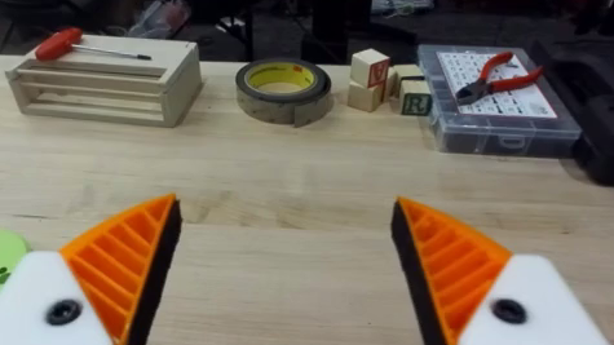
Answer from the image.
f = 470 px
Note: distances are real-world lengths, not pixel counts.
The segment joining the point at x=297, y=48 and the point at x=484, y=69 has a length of 2344 mm.
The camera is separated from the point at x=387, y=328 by 328 mm.
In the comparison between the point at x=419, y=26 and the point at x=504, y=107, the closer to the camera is the point at x=504, y=107.
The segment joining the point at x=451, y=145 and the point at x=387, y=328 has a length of 229 mm.
